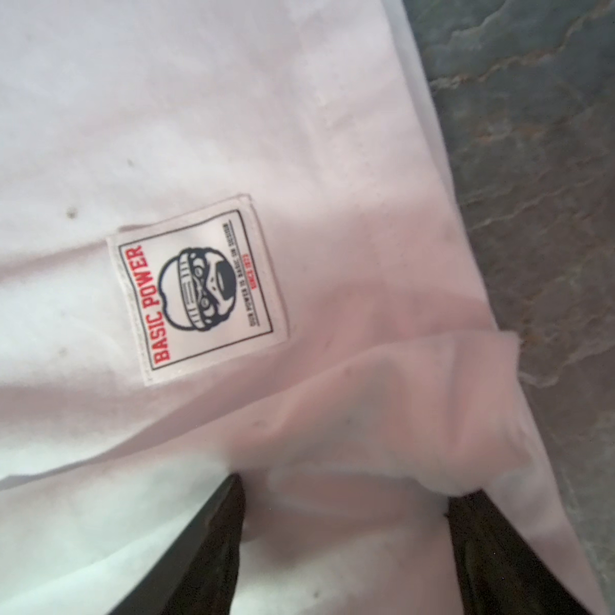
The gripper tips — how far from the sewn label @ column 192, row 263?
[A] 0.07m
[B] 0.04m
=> A
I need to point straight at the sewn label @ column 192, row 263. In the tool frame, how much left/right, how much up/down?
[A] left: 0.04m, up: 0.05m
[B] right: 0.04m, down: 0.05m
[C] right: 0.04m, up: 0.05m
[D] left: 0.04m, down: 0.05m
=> A
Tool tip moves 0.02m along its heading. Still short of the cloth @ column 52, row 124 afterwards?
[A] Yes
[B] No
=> A
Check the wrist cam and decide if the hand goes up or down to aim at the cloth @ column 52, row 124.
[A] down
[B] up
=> B
